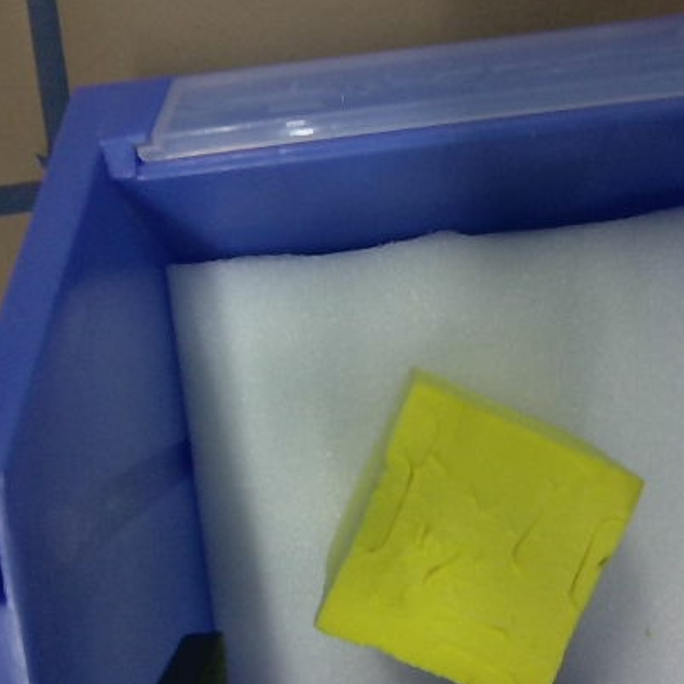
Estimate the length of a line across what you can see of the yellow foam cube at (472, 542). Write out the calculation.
Physical span ≈ 5.7 cm
Opposite edges: (365, 499), (593, 592)
Apparent span = √((593 - 365)² + (592 - 499)²) = 246 px
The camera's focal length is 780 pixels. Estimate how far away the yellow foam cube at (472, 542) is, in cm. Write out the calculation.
Depth = focal length × physical span / apparent span = 780 × 5.7 / 246 = 18.1 cm
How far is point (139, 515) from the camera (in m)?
0.197
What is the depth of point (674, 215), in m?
0.239
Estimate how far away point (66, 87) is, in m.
0.262
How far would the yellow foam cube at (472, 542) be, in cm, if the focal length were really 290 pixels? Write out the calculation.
Depth = focal length × physical span / apparent span = 290 × 5.7 / 246 = 6.7 cm
